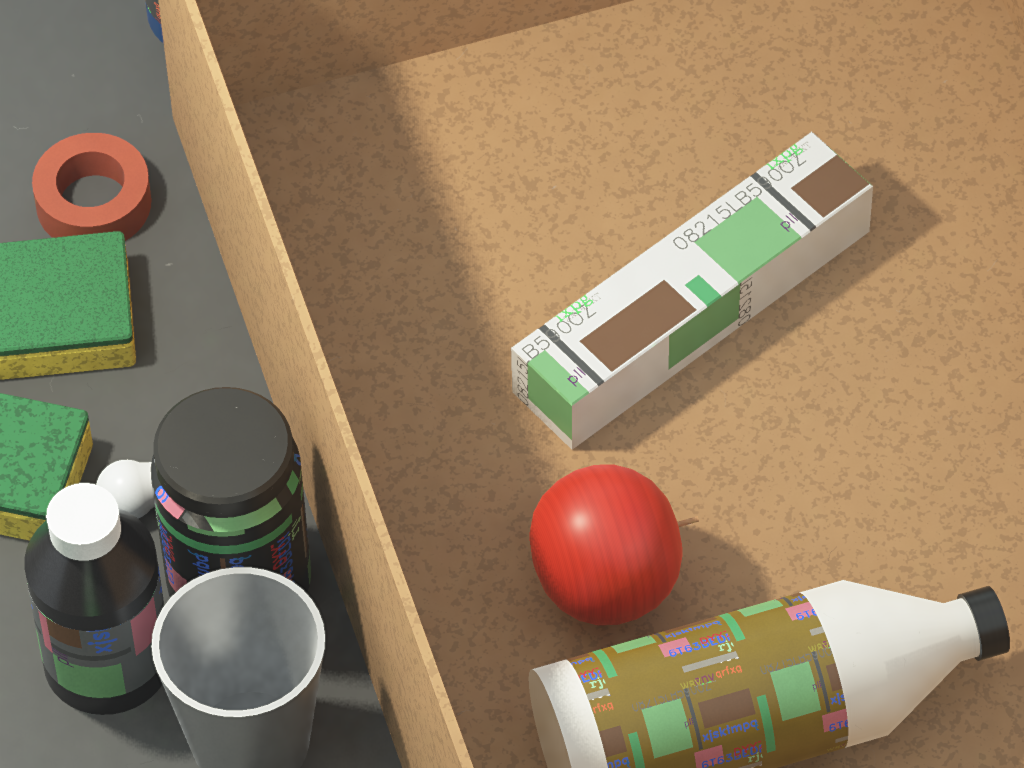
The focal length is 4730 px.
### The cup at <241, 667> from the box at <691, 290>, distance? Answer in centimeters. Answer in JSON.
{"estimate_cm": 27}

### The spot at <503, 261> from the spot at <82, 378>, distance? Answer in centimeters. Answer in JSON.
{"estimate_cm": 20}

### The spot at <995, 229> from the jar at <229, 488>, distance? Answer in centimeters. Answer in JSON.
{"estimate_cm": 41}

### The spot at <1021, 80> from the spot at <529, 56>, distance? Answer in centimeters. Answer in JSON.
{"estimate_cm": 23}

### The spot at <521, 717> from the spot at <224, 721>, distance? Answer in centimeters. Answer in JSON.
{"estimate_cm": 15}

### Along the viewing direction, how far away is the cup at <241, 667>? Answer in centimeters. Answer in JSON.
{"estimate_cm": 204}

